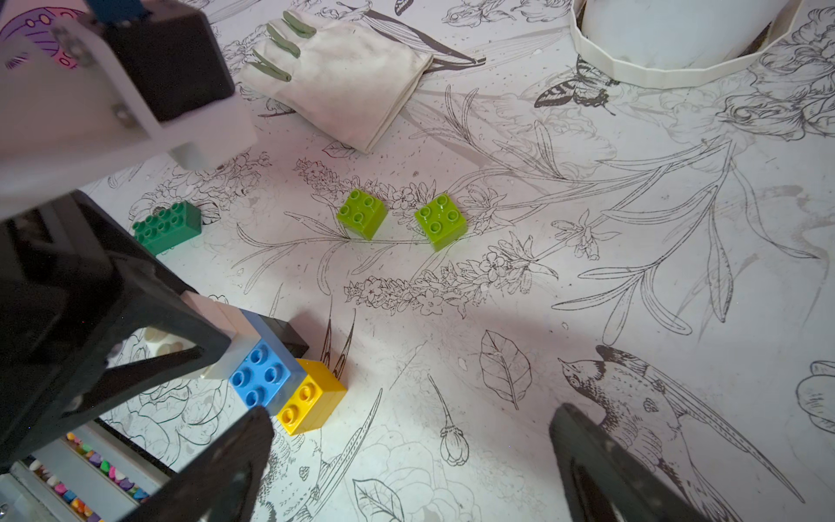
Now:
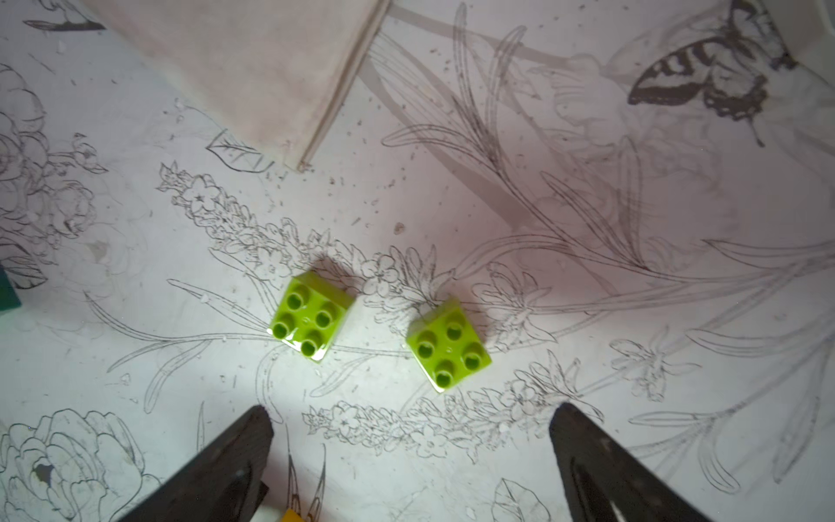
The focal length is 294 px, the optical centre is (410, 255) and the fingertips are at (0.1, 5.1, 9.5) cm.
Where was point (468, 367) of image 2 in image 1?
[450, 218]
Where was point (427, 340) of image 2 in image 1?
[425, 211]
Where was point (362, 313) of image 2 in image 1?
[390, 220]
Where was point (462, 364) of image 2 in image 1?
[447, 219]
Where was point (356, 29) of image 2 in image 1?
[399, 94]
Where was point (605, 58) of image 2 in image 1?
[519, 93]
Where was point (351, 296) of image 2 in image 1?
[385, 210]
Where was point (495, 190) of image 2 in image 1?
[468, 151]
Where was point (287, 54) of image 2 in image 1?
[367, 108]
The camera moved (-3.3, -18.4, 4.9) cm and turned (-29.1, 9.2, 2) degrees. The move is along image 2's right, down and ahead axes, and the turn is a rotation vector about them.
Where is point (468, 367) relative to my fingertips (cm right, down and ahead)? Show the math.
Match in image 1: (450, 218)
Lens distortion: small
With the camera's turn undone = (450, 218) rotated by (29.1, -9.2, -2) degrees = (400, 39)
Disparity in y = 39 − 367 = -328 px
Pixels from centre = 39 − 255 = -216 px
Depth = (focal length × move down − pixels from centre × move ahead) / disparity = (294 × (-18.4) − (-216) × 4.9) / (-328) = (-5409.6 − (-1058.4)) / (-328) = -4351.2 / (-328) = 13.3 cm
Right of the camera ≈ 2.6 cm
Down from the camera ≈ 4.7 cm
From the fingertips = (right, down, depth) − fingertips = (2.6, 4.7, 13.3) − (0.1, 5.1, 9.5) = (2.5, -0.4, 3.8) cm
Between the fingers? no
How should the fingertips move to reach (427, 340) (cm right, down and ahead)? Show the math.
Match in image 1: (425, 211)
Lens distortion: small
With the camera's turn undone = (425, 211) rotated by (29.1, -9.2, -2) degrees = (369, 28)
Disparity in y = 28 − 340 = -312 px
Pixels from centre = 28 − 255 = -227 px
Depth = (focal length × move down − pixels from centre × move ahead) / disparity = (294 × (-18.4) − (-227) × 4.9) / (-312) = (-5409.6 − (-1112.3)) / (-312) = -4297.3 / (-312) = 13.8 cm
Right of the camera ≈ 0.8 cm
Down from the camera ≈ 3.7 cm
From the fingertips = (right, down, depth) − fingertips = (0.8, 3.7, 13.8) − (0.1, 5.1, 9.5) = (0.7, -1.4, 4.3) cm
Between the fingers? no
